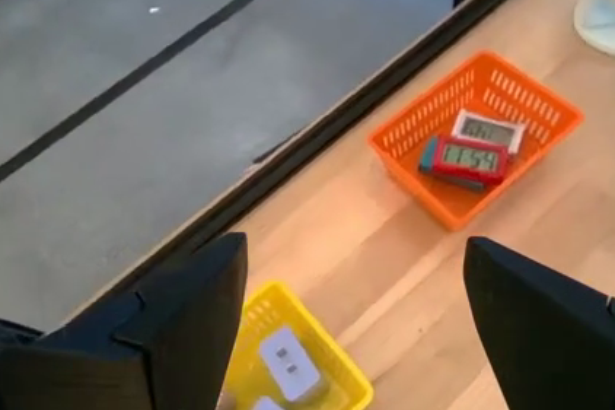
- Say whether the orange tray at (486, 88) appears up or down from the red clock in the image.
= up
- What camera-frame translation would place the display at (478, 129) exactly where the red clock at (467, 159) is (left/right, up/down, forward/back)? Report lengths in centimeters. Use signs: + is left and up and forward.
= [+2.3, -3.0, -3.4]
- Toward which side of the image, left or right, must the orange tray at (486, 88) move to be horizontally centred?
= left
